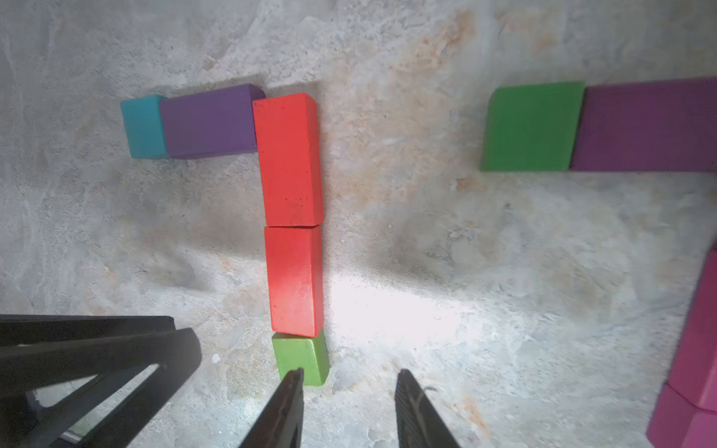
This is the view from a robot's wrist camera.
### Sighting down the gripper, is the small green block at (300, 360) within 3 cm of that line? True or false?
False

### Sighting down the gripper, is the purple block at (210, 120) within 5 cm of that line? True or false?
False

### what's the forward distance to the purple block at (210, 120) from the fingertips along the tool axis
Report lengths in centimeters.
The purple block at (210, 120): 8.4 cm.

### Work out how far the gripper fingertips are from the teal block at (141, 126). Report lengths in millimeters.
The gap is 174 mm.

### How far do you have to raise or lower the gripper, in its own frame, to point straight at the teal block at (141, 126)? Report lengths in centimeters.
You'd move 7.5 cm up.

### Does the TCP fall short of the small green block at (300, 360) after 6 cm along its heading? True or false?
False

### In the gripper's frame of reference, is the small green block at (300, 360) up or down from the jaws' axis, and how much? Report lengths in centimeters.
You'd move 4.5 cm down.

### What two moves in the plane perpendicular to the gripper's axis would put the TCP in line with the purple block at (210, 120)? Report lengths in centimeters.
You'd move 7.6 cm left and 7.9 cm up.

